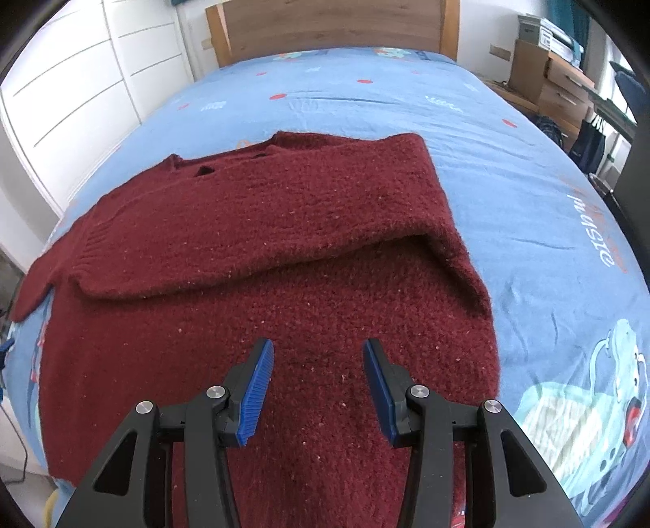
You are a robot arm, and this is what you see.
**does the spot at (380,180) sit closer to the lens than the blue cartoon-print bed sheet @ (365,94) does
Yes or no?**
yes

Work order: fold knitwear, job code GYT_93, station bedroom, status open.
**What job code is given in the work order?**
GYT_93

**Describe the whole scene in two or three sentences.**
A dark red knitted sweater lies partly folded on a bed with a blue cartoon-print sheet, and two black gripper jaws with blue pads reach in from the bottom. Behind the bed is a wooden headboard, with a wooden drawer unit to the right and white panelled doors to the left.

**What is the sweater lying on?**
A bed with a blue sheet

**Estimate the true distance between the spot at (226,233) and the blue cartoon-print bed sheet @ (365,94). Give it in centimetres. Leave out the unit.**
46.9

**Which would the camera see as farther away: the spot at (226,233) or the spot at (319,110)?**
spot at (319,110)

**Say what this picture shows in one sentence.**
A gripper with two black jaws is poised over a dark red sweater spread on a bed in a bedroom.

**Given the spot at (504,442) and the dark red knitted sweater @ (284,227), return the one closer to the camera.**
spot at (504,442)

